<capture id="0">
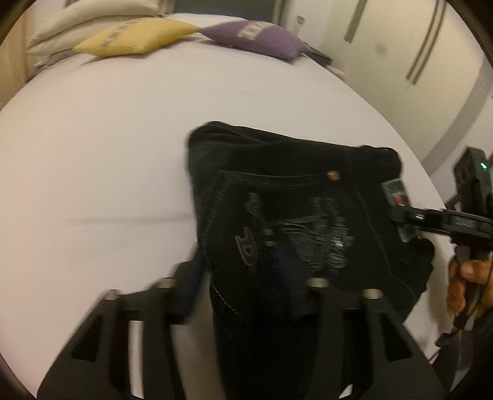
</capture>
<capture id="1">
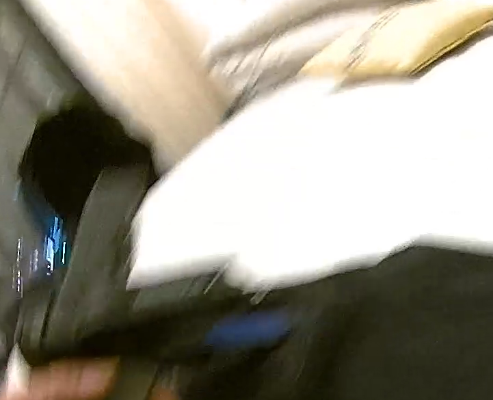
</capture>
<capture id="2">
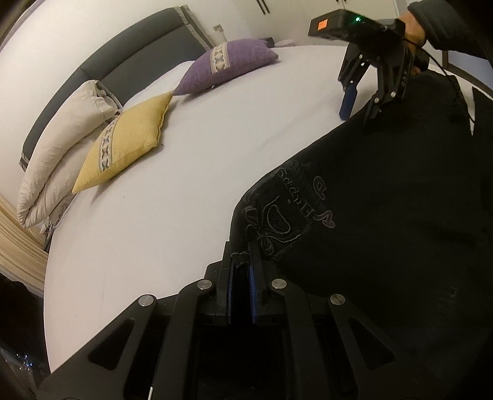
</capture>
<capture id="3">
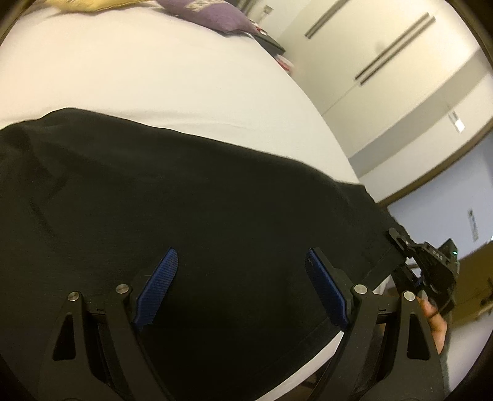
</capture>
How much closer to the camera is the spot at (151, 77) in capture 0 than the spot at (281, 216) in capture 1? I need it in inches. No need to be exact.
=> 12 inches
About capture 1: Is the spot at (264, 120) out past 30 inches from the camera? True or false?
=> true
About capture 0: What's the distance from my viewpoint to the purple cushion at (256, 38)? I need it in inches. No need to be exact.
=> 20 inches
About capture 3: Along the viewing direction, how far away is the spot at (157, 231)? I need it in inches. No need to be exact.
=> 6 inches
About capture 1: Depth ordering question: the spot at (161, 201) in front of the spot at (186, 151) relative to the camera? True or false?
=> true
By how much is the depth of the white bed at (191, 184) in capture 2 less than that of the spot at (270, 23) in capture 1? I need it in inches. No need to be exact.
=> 42 inches
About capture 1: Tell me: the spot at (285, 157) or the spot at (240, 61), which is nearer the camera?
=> the spot at (285, 157)
